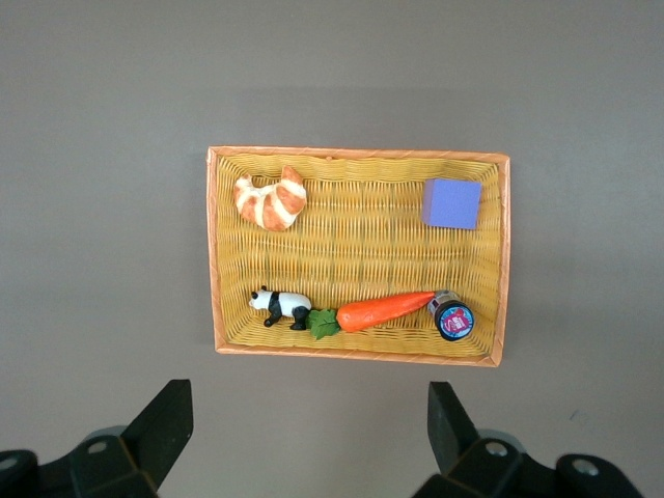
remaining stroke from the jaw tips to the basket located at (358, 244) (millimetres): 433
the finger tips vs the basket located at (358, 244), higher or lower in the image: lower
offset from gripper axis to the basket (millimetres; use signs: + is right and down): [43, -38]
